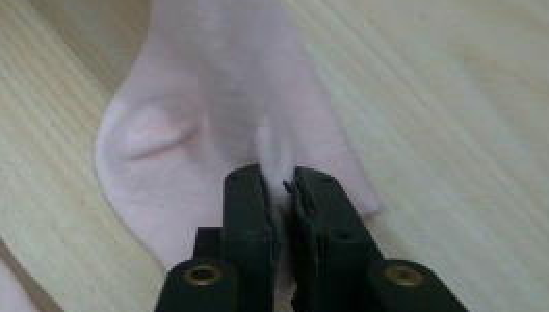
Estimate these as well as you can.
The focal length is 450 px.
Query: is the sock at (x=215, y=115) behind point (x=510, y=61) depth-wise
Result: No.
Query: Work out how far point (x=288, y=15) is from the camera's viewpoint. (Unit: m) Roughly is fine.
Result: 0.14 m, roughly.
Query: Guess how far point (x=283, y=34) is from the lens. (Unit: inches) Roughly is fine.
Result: I'd estimate 5 in.
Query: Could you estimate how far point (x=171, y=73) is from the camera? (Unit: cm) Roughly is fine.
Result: Somewhere near 11 cm.
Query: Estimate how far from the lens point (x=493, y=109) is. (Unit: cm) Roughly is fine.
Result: About 13 cm from the camera.
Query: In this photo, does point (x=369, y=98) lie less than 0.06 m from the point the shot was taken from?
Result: No.
